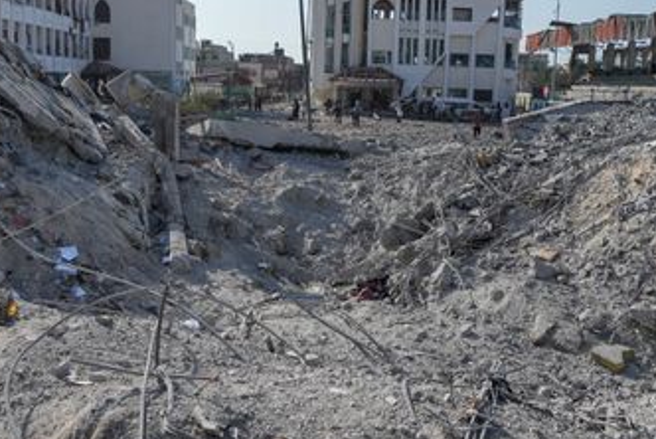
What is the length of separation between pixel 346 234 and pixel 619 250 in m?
5.13

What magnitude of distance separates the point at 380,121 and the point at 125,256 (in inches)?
826

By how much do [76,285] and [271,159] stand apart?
1032cm

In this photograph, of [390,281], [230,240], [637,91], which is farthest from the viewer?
[637,91]

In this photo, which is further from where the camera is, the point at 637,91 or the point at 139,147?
the point at 637,91

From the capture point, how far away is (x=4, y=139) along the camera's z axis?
35.2 ft

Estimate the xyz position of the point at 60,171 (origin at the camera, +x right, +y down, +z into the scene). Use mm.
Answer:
(-3874, -714, 10969)

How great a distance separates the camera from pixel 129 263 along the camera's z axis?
32.1 feet

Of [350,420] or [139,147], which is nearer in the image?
[350,420]

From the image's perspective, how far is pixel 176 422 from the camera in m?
3.75

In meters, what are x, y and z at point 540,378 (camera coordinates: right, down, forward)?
(1.55, 1.15, 5.60)

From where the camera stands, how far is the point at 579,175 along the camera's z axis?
9722mm

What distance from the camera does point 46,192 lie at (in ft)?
32.6

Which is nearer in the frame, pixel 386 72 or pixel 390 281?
pixel 390 281

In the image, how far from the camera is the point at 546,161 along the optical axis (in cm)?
1104

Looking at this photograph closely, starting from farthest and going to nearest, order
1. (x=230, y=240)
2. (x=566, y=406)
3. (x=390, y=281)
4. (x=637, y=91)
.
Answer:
(x=637, y=91) → (x=230, y=240) → (x=390, y=281) → (x=566, y=406)

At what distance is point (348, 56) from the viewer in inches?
1549

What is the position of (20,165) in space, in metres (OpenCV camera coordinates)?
(-4.25, -0.76, 10.48)

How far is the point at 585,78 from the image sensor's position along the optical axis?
26.3 m

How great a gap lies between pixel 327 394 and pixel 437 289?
4328mm

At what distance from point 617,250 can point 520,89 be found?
38478 mm

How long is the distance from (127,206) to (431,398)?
7.95 meters

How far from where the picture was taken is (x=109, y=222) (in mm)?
10350
